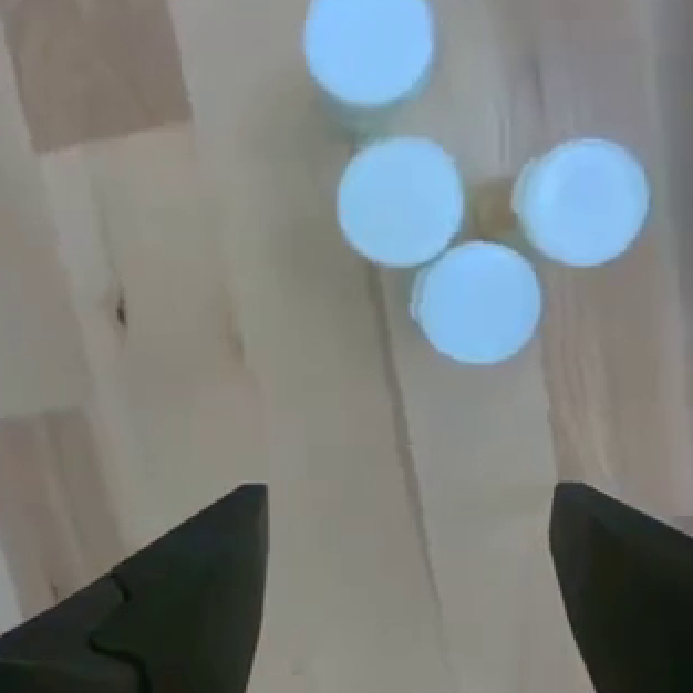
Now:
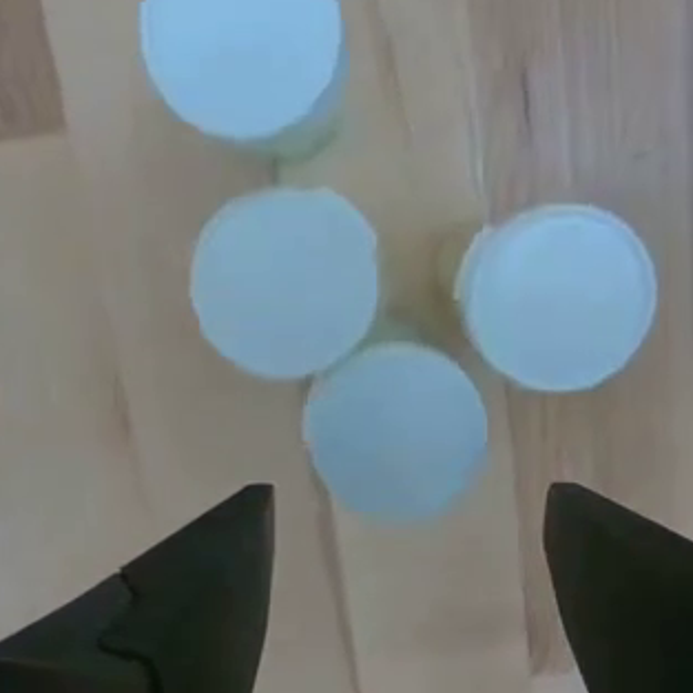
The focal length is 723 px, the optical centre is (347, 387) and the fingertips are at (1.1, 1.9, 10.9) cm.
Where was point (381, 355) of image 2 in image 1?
[469, 246]
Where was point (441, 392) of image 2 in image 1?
[508, 275]
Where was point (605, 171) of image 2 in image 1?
[599, 129]
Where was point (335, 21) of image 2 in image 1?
[425, 16]
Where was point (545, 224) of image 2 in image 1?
[574, 151]
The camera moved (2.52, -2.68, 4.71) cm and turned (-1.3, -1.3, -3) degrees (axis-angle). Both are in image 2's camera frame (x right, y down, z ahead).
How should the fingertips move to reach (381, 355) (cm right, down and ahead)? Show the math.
Same point in image 1: (469, 246)
Lens distortion: small
Without the rotation = (469, 246) rotated by (1.3, 1.3, 3) degrees = (494, 235)
Disparity in y = 235 − 355 = -120 px
Pixels from centre = 235 − 387 = -152 px
Depth = (focal length × move down − pixels from centre × move ahead) / disparity = (723 × (-2.68) − (-152) × 4.71) / (-120) = (-1937.64 − (-715.92)) / (-120) = -1221.72 / (-120) = 10.2 cm
Right of the camera = (x − centre x) × depth / focal length = (381 − 347) × 10.2 / 723 = 0.5 cm
Down from the camera = (y − centre y) × depth / focal length = (355 − 387) × 10.2 / 723 = -0.5 cm
Offset = (right, down, depth) − fingertips = (0.5, -0.5, 10.2) − (1.1, 1.9, 10.9) = (-0.6, -2.4, -0.7) cm
Between the fingers? no
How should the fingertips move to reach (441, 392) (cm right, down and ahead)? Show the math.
Same point in image 1: (508, 275)
Lens distortion: small
Without the rotation = (508, 275) rotated by (1.3, 1.3, 3) degrees = (532, 267)
Disparity in y = 267 − 392 = -125 px
Pixels from centre = 267 − 387 = -120 px
Depth = (focal length × move down − pixels from centre × move ahead) / disparity = (723 × (-2.68) − (-120) × 4.71) / (-125) = (-1937.64 − (-565.2)) / (-125) = -1372.44 / (-125) = 11.0 cm
Right of the camera = (x − centre x) × depth / focal length = (441 − 347) × 11.0 / 723 = 1.4 cm
Down from the camera = (y − centre y) × depth / focal length = (392 − 387) × 11.0 / 723 = 0.1 cm
Offset = (right, down, depth) − fingertips = (1.4, 0.1, 11.0) − (1.1, 1.9, 10.9) = (0.3, -1.8, 0.1) cm
Between the fingers? maybe
